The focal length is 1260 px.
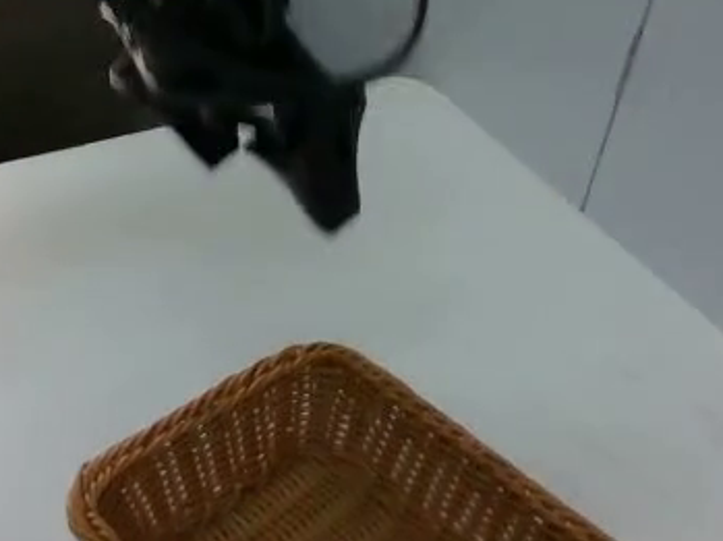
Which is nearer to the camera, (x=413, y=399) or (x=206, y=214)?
(x=413, y=399)

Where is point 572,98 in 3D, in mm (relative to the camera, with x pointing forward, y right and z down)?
(951, 155, -127)

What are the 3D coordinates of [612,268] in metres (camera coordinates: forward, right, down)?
(0.915, 0.178, -0.001)

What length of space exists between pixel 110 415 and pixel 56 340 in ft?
0.237

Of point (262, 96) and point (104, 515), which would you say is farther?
point (104, 515)

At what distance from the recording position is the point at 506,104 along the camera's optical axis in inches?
40.02

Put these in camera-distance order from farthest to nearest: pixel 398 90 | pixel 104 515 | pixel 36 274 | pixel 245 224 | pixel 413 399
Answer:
pixel 398 90 → pixel 245 224 → pixel 36 274 → pixel 413 399 → pixel 104 515

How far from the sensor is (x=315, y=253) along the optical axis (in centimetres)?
87.5

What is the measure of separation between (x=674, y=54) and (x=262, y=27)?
423 mm

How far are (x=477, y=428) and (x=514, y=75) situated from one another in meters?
0.345

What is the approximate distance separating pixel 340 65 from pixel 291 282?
421 millimetres

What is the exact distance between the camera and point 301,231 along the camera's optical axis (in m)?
0.892

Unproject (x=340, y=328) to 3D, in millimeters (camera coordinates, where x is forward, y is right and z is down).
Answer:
(815, -13, 38)

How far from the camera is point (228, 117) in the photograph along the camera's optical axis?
523 millimetres

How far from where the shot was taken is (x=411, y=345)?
814 millimetres

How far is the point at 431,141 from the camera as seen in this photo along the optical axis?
3.336 feet

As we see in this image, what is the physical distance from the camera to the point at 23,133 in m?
2.109

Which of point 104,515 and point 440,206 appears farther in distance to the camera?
point 440,206

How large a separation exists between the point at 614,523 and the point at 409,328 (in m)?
0.186

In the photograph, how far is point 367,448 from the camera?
2.275ft

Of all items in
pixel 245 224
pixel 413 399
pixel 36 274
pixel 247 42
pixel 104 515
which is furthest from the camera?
pixel 245 224

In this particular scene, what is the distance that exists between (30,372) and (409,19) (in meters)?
0.516

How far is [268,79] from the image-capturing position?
51.8cm
